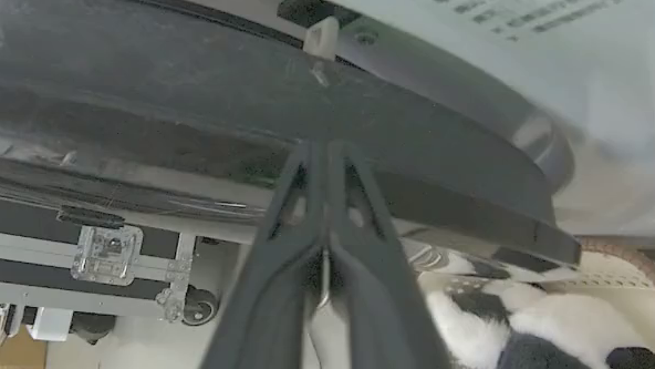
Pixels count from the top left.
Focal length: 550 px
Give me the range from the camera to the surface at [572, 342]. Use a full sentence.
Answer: Seen from the camera, the surface at [572, 342] lies at a depth of 0.471m.
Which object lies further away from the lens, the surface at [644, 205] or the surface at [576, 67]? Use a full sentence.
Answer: Checking the surface at [644, 205] against the surface at [576, 67], the farther from the camera turns out to be the surface at [644, 205].
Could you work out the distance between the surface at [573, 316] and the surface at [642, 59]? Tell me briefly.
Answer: The surface at [573, 316] and the surface at [642, 59] are 0.406m apart.
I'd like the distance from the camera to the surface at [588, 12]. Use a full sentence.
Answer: The estimated depth of the surface at [588, 12] from the camera is 0.121m.
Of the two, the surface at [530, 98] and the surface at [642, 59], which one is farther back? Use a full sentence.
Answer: When the surface at [530, 98] and the surface at [642, 59] are compared by camera distance, the farther is the surface at [530, 98].
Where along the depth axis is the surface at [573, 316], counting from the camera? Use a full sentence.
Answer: The z-distance from the camera to the surface at [573, 316] is 0.495m.
